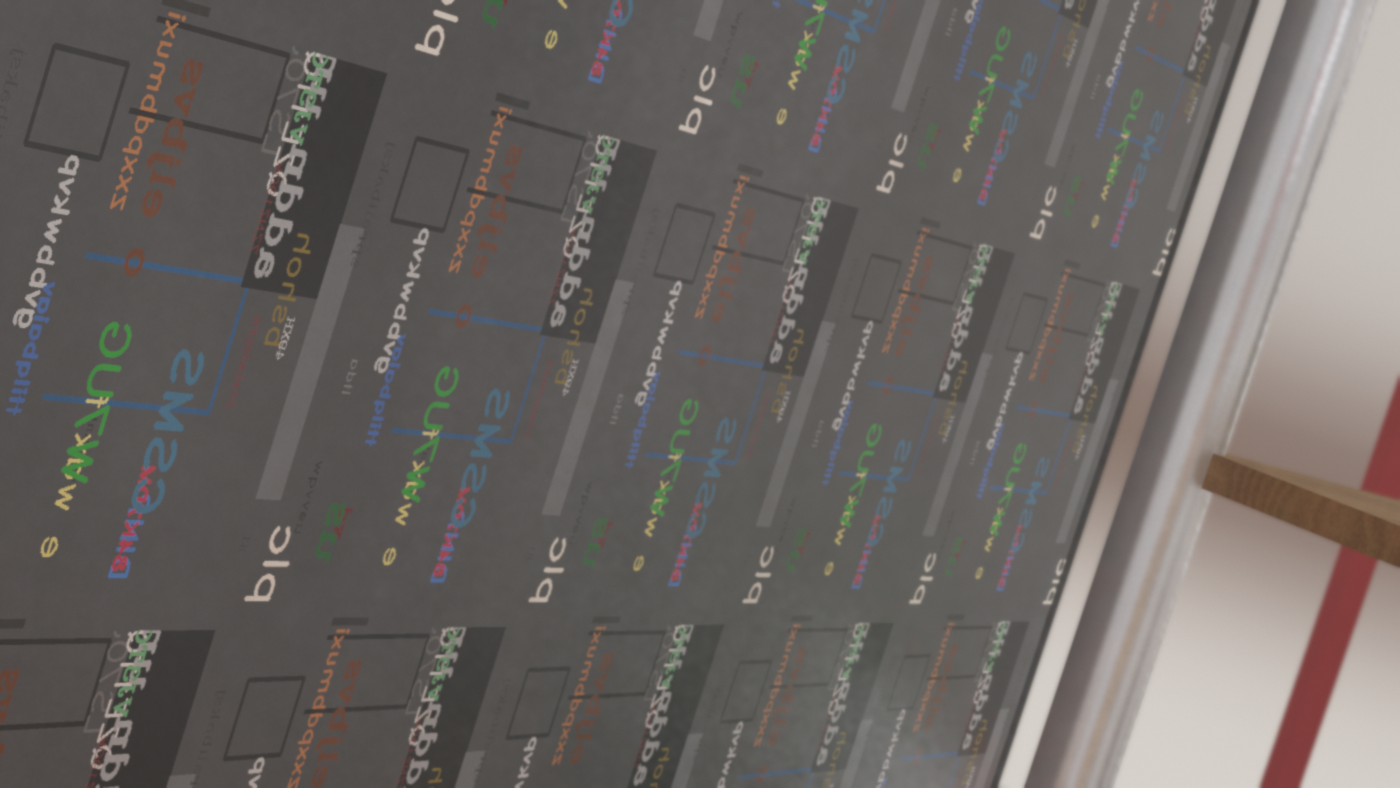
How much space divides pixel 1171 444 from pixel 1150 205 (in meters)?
0.245

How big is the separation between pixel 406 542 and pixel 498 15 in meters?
0.108

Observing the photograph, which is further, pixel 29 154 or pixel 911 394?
pixel 911 394

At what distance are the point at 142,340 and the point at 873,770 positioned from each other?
40.0cm

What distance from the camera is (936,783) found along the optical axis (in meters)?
0.931

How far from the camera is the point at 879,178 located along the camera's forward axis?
761 millimetres

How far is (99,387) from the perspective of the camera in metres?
0.522

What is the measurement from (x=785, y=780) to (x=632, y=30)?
26.5cm

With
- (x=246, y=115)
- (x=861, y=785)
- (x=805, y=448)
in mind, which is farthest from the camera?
(x=861, y=785)

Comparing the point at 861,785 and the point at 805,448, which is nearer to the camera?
the point at 805,448

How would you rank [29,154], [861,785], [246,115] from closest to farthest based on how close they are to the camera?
[29,154], [246,115], [861,785]

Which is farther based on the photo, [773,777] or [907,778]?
[907,778]

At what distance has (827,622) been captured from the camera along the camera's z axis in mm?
821

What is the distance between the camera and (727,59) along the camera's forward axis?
0.675 metres

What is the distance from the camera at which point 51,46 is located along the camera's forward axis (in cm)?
48.4

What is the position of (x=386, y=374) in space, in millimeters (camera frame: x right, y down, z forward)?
(-60, -4, 597)

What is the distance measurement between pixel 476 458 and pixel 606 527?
66 millimetres

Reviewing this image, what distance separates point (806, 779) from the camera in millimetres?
843

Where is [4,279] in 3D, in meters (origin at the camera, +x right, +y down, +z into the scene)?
(-0.110, -0.018, 0.492)

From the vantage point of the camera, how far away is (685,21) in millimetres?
654

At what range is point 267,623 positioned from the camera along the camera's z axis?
58.9 cm

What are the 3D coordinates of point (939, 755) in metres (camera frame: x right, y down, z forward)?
(0.071, 0.107, 0.926)

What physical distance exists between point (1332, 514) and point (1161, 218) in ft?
0.940
